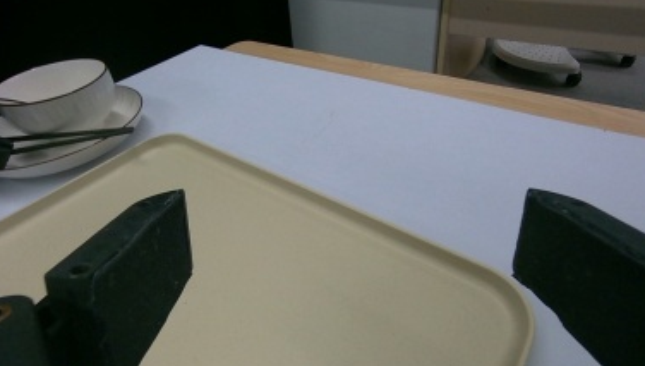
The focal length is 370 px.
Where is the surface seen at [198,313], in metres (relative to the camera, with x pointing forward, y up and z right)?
(0.232, -0.082, -0.078)

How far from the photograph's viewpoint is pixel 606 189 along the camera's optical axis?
0.947 ft

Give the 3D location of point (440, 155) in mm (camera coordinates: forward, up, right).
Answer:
(343, 25, 108)

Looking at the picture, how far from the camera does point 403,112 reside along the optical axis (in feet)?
1.337

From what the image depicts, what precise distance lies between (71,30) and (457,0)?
117.7 cm

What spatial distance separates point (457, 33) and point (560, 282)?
146.8cm

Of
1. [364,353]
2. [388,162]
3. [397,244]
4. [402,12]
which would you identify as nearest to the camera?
[364,353]

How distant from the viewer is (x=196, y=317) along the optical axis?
231 millimetres

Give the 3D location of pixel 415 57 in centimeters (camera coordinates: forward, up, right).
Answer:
(148.2, 49.8, 37.1)

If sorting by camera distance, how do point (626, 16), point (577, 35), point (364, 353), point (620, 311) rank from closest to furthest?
1. point (620, 311)
2. point (364, 353)
3. point (626, 16)
4. point (577, 35)

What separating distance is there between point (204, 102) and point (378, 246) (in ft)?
1.041

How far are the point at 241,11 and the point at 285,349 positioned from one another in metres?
1.150

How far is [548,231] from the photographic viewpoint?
0.279 ft

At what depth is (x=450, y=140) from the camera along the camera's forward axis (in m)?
0.359

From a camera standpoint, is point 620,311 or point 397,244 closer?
point 620,311

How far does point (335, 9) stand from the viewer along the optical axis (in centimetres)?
151.6

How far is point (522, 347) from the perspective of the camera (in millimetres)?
191

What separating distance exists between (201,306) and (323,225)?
101 millimetres

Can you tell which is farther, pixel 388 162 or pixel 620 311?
pixel 388 162

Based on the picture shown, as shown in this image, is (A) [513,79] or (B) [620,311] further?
(A) [513,79]

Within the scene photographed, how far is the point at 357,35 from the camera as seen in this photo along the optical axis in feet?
5.046

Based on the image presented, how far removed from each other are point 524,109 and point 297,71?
0.291 m

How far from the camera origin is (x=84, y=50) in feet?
2.860
